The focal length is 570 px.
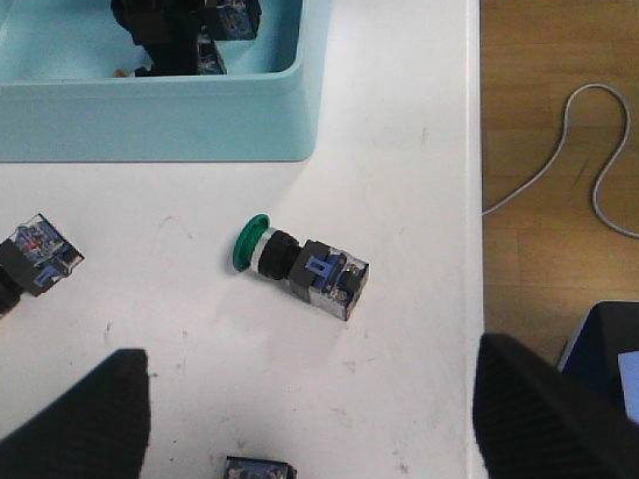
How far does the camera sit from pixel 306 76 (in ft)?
1.11

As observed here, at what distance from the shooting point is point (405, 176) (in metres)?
0.39

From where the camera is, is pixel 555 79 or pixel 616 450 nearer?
pixel 616 450

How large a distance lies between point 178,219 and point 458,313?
0.20 metres

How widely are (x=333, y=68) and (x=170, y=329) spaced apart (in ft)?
0.74

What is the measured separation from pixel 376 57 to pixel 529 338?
2.496ft

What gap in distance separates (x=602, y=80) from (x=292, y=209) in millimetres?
1111

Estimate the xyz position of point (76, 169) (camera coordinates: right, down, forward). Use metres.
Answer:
(-0.179, -0.052, 0.423)

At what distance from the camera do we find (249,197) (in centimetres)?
39.5

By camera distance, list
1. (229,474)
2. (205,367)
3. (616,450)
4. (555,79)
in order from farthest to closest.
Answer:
1. (555,79)
2. (205,367)
3. (229,474)
4. (616,450)

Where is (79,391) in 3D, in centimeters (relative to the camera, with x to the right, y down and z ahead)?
(-3.6, 2.3, 9.0)

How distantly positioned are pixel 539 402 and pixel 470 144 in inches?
12.86

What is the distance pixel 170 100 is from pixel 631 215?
103.5cm

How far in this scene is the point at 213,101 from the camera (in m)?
0.33

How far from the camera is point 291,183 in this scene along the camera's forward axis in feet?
1.29

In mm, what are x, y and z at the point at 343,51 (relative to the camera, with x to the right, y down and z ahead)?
(19, -146, 436)

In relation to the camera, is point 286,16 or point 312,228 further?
point 286,16

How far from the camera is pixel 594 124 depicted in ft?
3.90

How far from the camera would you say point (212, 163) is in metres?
0.41

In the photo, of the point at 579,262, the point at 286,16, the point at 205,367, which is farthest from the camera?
the point at 579,262

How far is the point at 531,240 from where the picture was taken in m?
1.10

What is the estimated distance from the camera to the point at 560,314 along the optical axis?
104.4 cm

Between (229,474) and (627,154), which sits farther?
(627,154)
